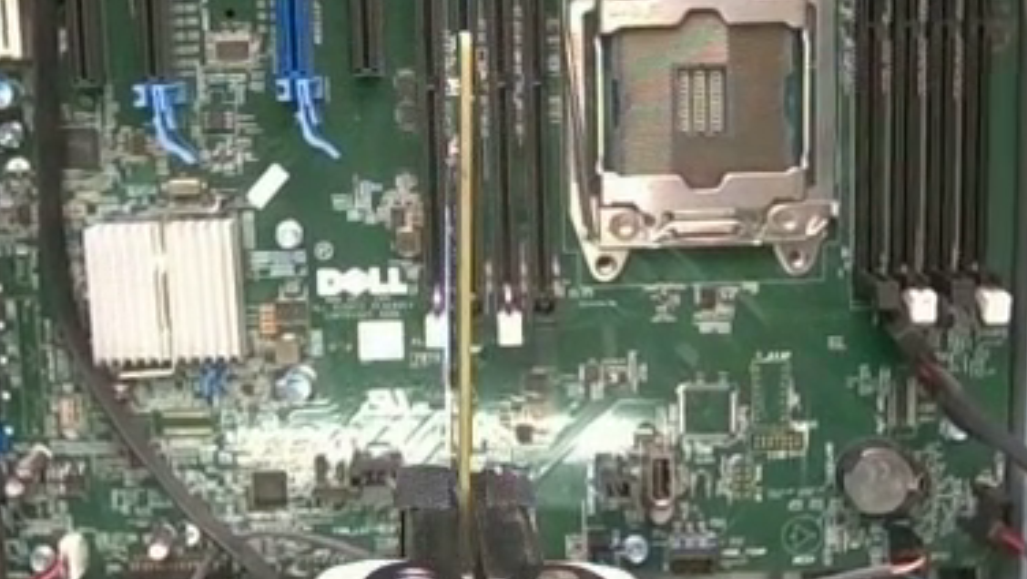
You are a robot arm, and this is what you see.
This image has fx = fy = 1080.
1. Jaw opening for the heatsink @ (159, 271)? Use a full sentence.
The width across the heatsink @ (159, 271) works out to 4.5 centimetres.
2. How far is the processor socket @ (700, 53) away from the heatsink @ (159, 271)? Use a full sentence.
Between the processor socket @ (700, 53) and the heatsink @ (159, 271), the distance is 16.9 centimetres.
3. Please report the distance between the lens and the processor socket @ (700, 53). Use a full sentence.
Seen from the camera, the processor socket @ (700, 53) lies at a depth of 30.7 centimetres.
